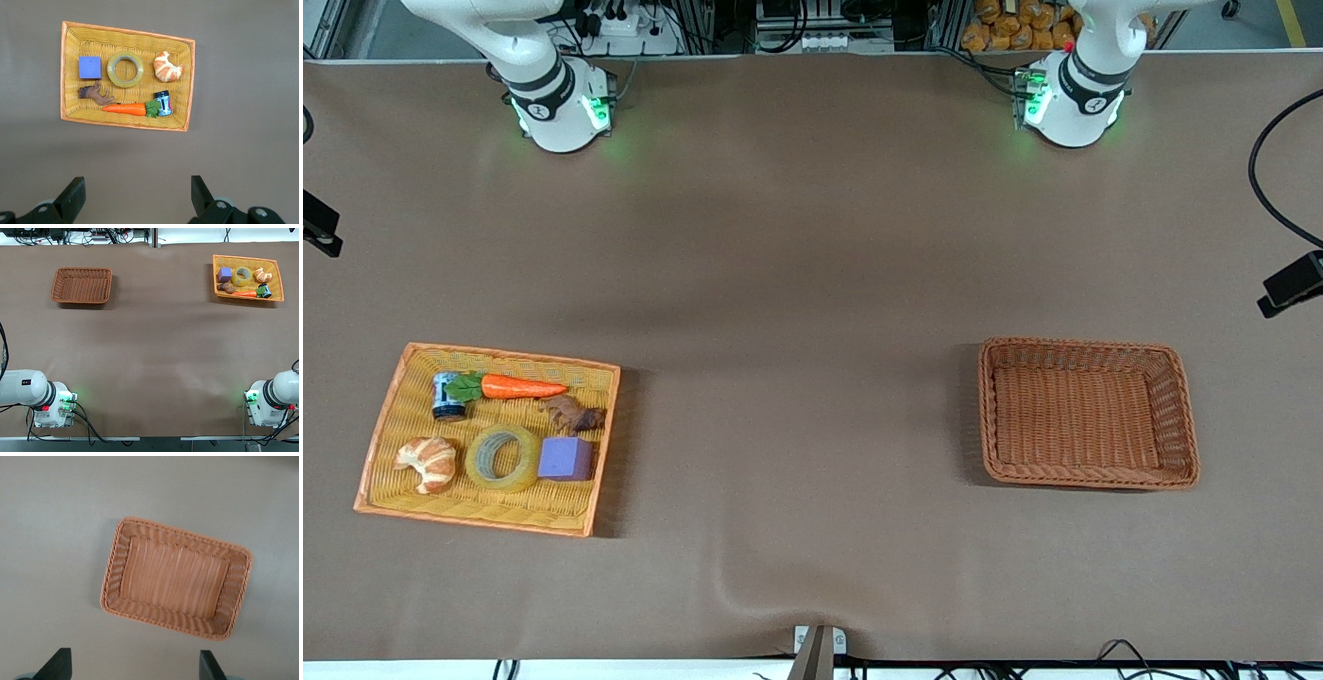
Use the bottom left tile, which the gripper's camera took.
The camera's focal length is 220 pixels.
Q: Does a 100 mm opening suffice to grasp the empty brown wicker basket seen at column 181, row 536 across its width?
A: no
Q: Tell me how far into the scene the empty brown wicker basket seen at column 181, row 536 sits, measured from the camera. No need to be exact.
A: 52 cm
